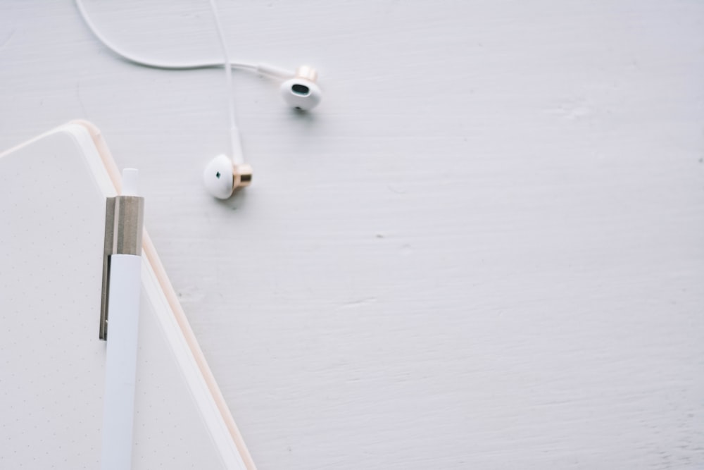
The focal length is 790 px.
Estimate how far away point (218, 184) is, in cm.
26.3
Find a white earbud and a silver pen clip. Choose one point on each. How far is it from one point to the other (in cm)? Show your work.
White earbud: at (225, 177), depth ≈ 26.1 cm
Silver pen clip: at (120, 242), depth ≈ 24.3 cm
Offset across the image ≈ 3.6 cm
Depth offset = 26.1 - 24.3 = 1.8 cm
Straight-line distance = √(offset across the image² + depth offset²) = √(3.6² + 1.8²) = 4.0 cm
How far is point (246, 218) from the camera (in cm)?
27.0
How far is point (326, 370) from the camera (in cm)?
26.7
